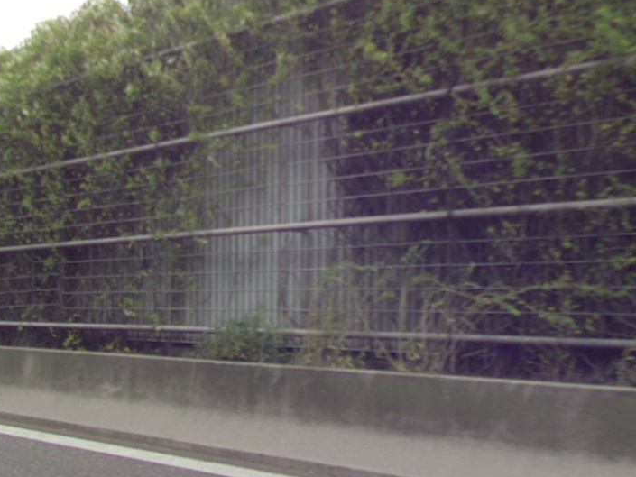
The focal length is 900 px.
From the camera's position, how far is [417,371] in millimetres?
7176

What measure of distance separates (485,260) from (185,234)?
11.9 feet

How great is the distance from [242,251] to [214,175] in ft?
2.73

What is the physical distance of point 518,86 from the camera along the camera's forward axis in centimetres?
721

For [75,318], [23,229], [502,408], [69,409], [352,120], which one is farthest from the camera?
[23,229]

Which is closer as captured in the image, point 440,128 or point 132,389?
point 440,128

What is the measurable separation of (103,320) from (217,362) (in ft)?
10.6

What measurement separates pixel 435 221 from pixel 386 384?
148 centimetres

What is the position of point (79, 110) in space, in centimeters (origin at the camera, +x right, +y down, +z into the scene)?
(-284, -148, 1095)

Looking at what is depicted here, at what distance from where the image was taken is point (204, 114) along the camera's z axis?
9769mm

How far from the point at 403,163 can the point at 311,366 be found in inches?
74.3

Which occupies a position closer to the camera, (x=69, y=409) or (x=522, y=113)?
(x=522, y=113)

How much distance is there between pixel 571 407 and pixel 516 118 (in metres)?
2.29

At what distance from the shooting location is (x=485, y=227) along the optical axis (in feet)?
24.5

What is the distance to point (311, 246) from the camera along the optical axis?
29.5 ft

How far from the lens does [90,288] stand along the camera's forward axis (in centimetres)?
1117

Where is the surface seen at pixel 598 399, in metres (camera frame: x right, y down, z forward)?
(1.84, 1.02, 5.78)

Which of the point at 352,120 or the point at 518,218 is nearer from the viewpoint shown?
the point at 518,218

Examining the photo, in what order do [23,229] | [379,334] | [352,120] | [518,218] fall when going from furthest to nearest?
[23,229] → [352,120] → [379,334] → [518,218]

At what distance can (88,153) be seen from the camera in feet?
36.5

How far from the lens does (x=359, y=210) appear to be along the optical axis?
8.42 metres

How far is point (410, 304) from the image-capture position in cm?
797

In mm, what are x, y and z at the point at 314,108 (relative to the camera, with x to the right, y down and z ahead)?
(-29, -1252, 9026)
